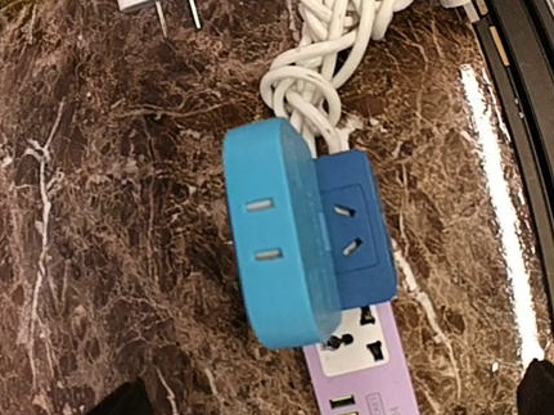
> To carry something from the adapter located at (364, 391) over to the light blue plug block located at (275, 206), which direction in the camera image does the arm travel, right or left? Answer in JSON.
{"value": "left"}
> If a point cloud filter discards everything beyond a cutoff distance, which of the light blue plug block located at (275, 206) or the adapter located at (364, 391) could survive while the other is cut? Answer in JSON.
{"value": "the light blue plug block"}
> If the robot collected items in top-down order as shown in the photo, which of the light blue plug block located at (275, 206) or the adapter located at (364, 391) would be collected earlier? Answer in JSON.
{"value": "the light blue plug block"}
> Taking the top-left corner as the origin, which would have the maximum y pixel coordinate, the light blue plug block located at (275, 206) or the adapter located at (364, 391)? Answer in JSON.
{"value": "the adapter"}
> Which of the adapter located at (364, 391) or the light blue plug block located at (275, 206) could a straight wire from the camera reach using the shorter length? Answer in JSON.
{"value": "the light blue plug block"}
